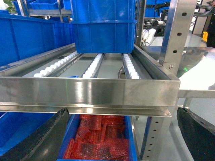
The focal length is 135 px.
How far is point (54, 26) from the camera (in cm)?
76.9
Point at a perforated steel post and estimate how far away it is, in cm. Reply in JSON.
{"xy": [174, 37], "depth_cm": 38.9}
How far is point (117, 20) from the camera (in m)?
0.70
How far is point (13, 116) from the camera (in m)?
0.90
